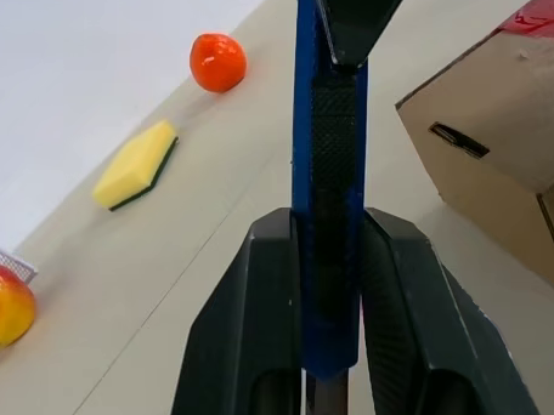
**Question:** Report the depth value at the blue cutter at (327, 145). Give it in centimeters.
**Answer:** 8.3

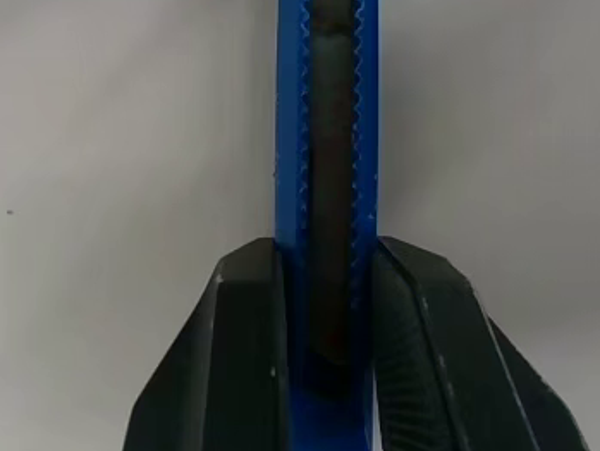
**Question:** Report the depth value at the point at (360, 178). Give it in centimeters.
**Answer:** 9.2

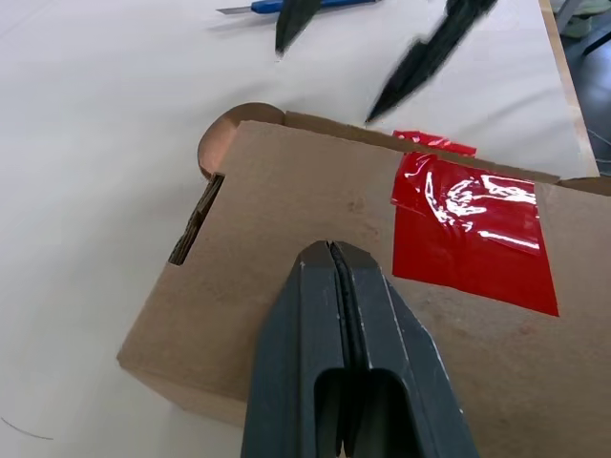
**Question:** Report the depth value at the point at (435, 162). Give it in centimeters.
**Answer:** 12.7

